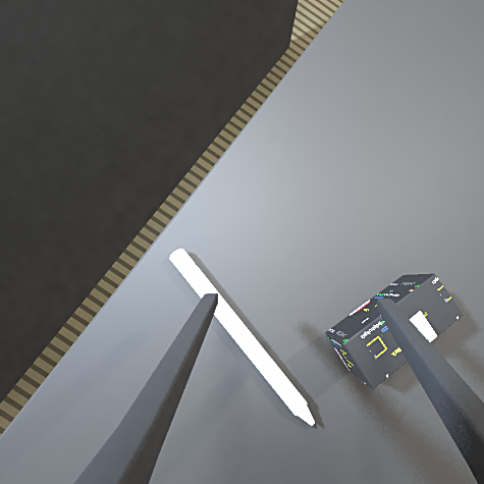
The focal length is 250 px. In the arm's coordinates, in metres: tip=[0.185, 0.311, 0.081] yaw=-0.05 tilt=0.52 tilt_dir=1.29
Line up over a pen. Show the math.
Pen: at (244, 337)
Spot straight below the gripper: (281, 294)
Offset right in the picture ≈ -0.024 m
Offset up in the picture ≈ -0.026 m
Picture right, in the arm's axes = (cos(yaw), sin(yaw)) = (cos(-0.05), sin(-0.05)) = (0.999, -0.050)
Picture up, in the arm's axes = (-sin(yaw), cos(yaw)) = (0.050, 0.999)
Move = offset right · picture right + offset up · picture up = -0.024 · (0.999, -0.050) + (-0.026) · (0.050, 0.999) = (-0.025, -0.025) m
New position = tip + move = (0.185, 0.311) + (-0.025, -0.025) = (0.160, 0.286) m
Distance to move = √((-0.025)² + (-0.025)²) = 0.035 m
Already lined up (within 0.02 m)? 0.035 ≥ 0.02, so no
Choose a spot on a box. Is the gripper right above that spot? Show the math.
Box: at (376, 338)
Spot straight below the gripper: (281, 294)
Offset right in the picture ≈ 0.049 m
Offset up in the picture ≈ -0.022 m
Picture right, in the arm's axes = (cos(yaw), sin(yaw)) = (cos(-0.05), sin(-0.05)) = (0.999, -0.050)
Picture up, in the arm's axes = (-sin(yaw), cos(yaw)) = (0.050, 0.999)
Move = offset right · picture right + offset up · picture up = 0.049 · (0.999, -0.050) + (-0.022) · (0.050, 0.999) = (0.048, -0.024) m
New position = tip + move = (0.185, 0.311) + (0.048, -0.024) = (0.233, 0.287) m
Distance to move = √(0.048² + (-0.024)²) = 0.054 m
Lined up (within 0.02 m)? 0.054 ≥ 0.02, so no
